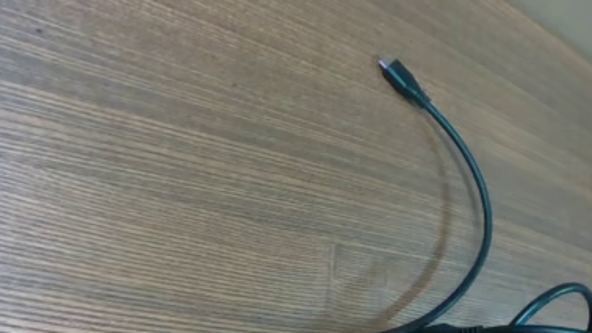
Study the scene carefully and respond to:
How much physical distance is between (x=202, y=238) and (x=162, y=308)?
0.038 metres

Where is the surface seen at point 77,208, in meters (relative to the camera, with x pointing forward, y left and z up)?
(0.232, 0.093, -0.019)

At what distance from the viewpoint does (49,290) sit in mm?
215

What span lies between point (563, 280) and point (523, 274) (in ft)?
0.166

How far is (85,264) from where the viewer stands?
0.225 m

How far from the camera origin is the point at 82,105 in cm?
24.9

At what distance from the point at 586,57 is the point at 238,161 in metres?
0.446

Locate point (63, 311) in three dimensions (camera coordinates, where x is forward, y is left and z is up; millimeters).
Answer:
(215, 93, -59)

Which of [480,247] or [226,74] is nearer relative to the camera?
[226,74]

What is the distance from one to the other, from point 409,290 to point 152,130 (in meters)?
0.173

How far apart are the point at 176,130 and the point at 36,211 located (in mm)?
73

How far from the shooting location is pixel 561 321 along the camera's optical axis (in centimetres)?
36.5

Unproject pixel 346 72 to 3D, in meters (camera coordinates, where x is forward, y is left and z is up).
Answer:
(0.339, -0.035, 0.062)

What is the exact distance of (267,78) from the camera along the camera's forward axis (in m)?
0.306

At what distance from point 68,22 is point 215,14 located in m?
0.078

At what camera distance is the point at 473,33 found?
0.430 metres

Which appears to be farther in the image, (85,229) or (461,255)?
(461,255)

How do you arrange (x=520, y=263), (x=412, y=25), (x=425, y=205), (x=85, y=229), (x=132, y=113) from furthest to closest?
(x=412, y=25) > (x=520, y=263) > (x=425, y=205) > (x=132, y=113) > (x=85, y=229)

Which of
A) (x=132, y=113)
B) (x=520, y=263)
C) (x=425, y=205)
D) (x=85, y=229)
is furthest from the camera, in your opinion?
(x=520, y=263)

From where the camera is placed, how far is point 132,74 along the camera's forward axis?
0.872ft

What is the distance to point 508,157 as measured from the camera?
0.398 metres

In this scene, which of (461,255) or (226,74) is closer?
(226,74)

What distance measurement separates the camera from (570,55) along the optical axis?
0.510m
